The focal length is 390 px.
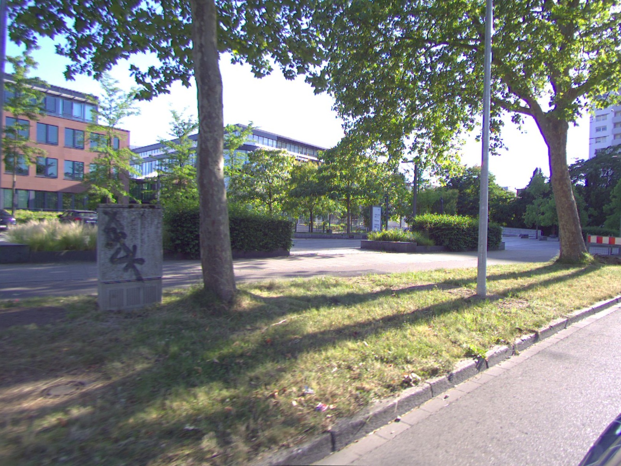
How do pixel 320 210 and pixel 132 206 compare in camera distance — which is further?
pixel 320 210

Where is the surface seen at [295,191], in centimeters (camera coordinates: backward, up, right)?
(-2718, 280, -107)

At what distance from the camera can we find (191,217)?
1166 centimetres

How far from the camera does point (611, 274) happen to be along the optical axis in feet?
33.4

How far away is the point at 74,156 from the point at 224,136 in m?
50.8

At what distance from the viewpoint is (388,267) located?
1074cm

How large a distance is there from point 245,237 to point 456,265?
671 centimetres

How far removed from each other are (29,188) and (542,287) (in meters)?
51.8

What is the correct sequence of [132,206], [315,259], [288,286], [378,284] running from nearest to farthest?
1. [132,206]
2. [288,286]
3. [378,284]
4. [315,259]

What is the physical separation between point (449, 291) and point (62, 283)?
7.09 metres

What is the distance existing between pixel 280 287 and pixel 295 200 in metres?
23.7

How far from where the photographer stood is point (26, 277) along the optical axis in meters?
7.52

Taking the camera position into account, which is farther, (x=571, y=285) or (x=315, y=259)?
(x=315, y=259)

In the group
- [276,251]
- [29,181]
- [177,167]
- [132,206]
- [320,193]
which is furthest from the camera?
[29,181]

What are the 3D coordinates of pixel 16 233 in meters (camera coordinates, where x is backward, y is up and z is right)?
(-10.81, -0.01, -8.14)

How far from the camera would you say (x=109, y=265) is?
16.4 ft

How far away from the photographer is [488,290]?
762 cm

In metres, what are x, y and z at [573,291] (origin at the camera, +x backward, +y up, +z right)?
(-7.87, -1.15, 5.42)

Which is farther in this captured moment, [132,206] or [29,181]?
[29,181]

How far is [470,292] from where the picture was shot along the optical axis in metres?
7.29

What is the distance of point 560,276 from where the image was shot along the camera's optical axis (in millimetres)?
9729

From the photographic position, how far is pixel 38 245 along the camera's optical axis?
982 centimetres

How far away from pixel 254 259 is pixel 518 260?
9.58 m
